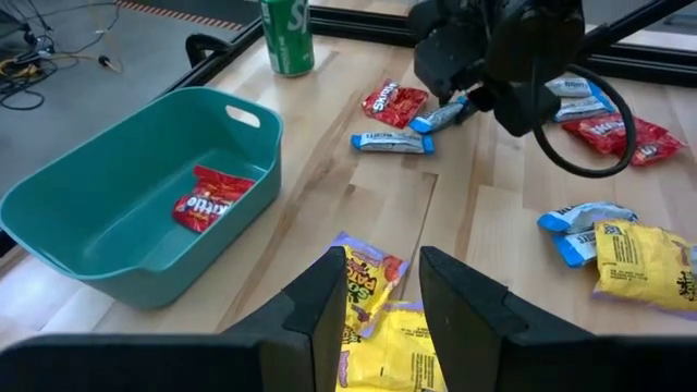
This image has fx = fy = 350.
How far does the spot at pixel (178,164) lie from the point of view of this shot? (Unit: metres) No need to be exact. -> Roughly 0.39 metres.
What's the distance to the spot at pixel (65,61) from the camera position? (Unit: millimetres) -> Roughly 2422 millimetres.
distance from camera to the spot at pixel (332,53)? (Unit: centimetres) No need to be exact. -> Roughly 57 centimetres.
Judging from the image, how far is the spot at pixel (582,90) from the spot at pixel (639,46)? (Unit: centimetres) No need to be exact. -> Roughly 16 centimetres.
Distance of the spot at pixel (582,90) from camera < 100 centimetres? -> Yep.
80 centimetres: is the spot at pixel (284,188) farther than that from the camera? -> Nope.
